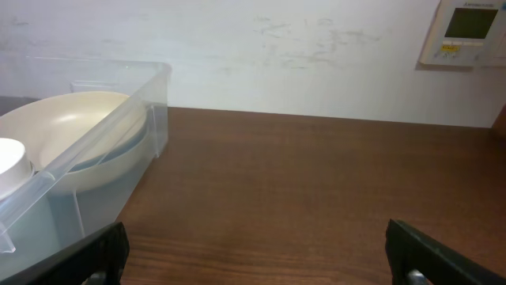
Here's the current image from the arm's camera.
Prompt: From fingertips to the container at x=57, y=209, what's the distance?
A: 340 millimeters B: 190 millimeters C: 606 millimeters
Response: B

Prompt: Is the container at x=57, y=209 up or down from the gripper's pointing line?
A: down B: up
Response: A

